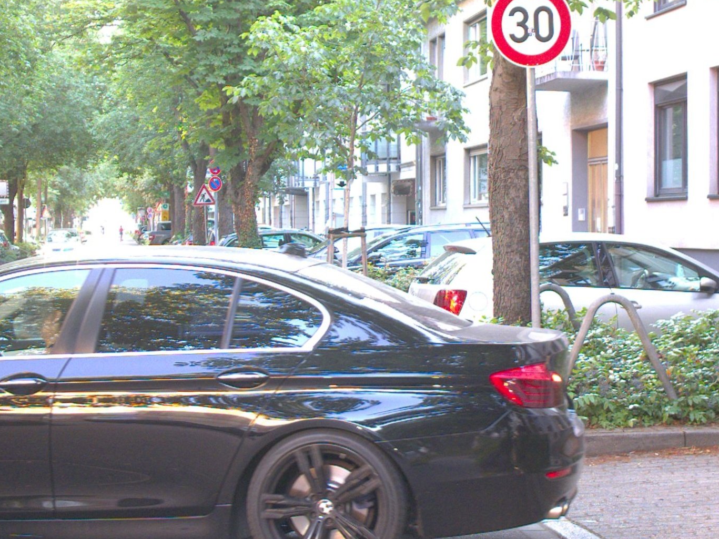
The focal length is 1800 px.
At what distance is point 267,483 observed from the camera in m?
7.66

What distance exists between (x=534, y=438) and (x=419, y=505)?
0.57m

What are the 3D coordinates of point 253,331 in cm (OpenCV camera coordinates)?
(-46, 27, 788)

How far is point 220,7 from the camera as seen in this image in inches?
1574

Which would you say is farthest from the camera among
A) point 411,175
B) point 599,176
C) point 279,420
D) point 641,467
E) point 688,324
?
point 411,175

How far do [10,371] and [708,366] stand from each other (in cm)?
658

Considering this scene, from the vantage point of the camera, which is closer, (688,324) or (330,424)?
(330,424)

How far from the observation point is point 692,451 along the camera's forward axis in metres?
11.8

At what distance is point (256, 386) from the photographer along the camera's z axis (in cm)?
741

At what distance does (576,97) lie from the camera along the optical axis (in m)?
36.3

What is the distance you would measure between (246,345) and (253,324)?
5.02ft

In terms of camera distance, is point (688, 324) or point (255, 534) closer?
point (255, 534)

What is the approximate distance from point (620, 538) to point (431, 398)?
193 cm

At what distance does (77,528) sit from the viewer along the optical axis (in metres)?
7.82

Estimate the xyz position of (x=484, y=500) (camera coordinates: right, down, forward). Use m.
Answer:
(0.52, 0.96, 7.56)

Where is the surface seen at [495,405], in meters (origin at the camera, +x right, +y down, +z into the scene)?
(0.57, 0.57, 7.63)

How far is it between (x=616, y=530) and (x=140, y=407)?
2889mm

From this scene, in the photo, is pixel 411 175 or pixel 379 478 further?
pixel 411 175

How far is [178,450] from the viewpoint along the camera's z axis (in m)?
7.72

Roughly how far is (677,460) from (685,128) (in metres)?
19.0

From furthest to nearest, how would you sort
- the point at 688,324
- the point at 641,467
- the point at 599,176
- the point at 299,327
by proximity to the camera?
1. the point at 599,176
2. the point at 688,324
3. the point at 641,467
4. the point at 299,327

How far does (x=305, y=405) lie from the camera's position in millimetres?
7605

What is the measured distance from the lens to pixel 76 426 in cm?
772
